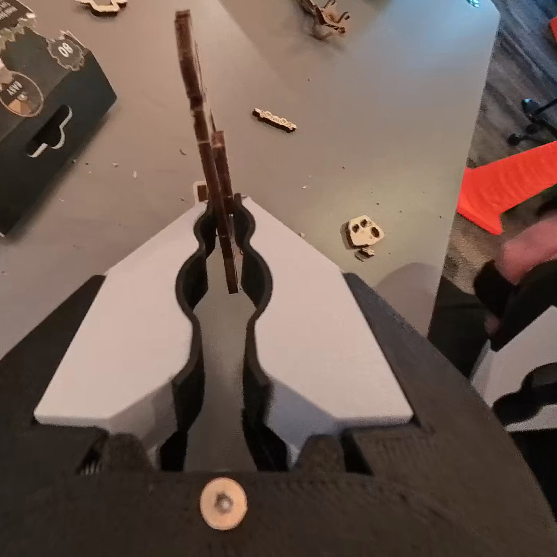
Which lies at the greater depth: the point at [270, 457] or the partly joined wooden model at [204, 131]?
The farther one is the point at [270, 457].
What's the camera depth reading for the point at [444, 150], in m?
Its depth is about 0.365 m.
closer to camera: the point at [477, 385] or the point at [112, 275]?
It looks like the point at [112, 275] is nearer.
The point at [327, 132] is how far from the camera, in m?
Around 0.276 m.
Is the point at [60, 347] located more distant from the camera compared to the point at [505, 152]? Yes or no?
No.
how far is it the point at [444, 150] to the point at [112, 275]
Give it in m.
It's about 0.355 m.
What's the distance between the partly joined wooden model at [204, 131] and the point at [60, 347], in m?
About 0.067 m apart.
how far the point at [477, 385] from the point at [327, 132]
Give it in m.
Roughly 0.190 m in a straight line.
